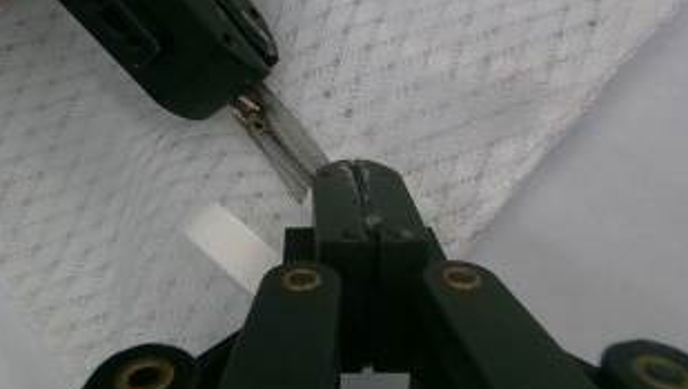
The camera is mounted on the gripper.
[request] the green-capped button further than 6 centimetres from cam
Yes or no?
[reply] no green-capped button in view
[request] How far does the spot at pixel 110,292 lie from the point of view of this shot? A rough figure will do. Spell it out.
[reply] twelve centimetres
[request] does the brass zipper slider exceed 20 centimetres in distance from the camera
Yes or no?
[reply] no
